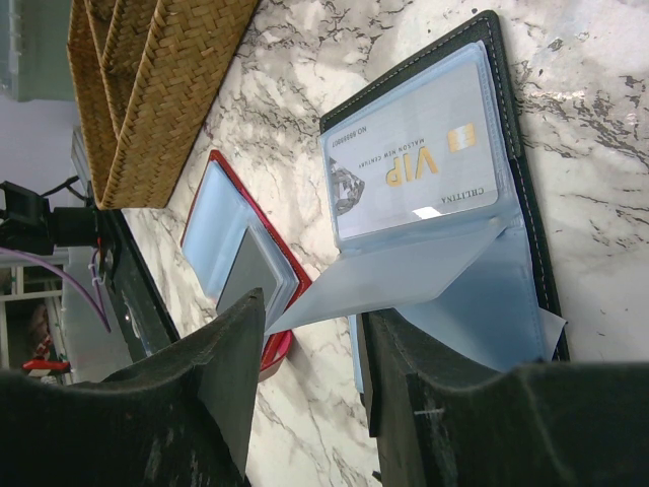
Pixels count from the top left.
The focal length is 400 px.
[request] How far ahead of your fingertips is the woven wicker tray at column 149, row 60, counting only the way the gripper faces (cm)? Leave out the unit.
[reply] 19.0
[request] Should you shift left or right to be lined up with the pale VIP card?
[reply] right
[request] Left/right offset of the black card holder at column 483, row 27 with respect to the end effector (cm)?
[reply] right 6.4
